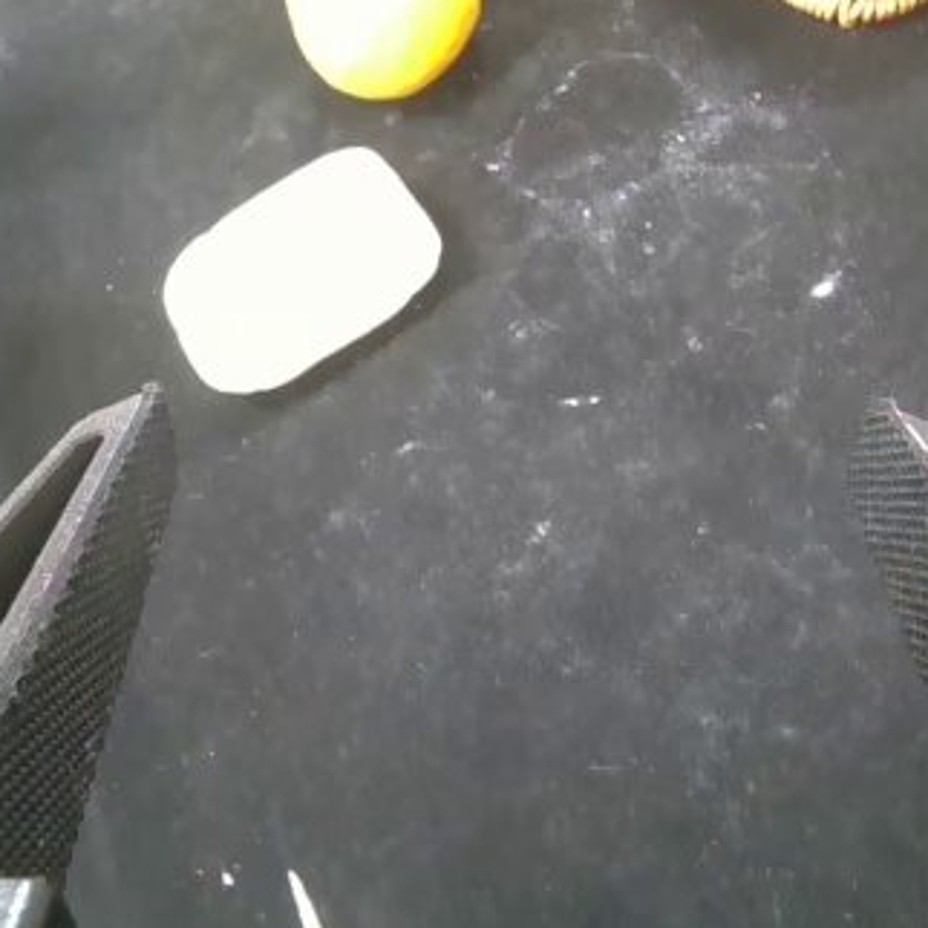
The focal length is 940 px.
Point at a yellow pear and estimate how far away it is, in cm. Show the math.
Pixel: (381, 1)
Opposite edges: (292, 23), (476, 23)
Size in pixels = 476 - 292 = 184 px
Physical size ~ 6.5 cm
Depth = focal length * physical size / size in pixels = 940 * 6.5 / 184 = 33.2 cm
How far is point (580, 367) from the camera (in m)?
0.268
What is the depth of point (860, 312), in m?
0.250
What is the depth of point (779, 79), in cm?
29.7
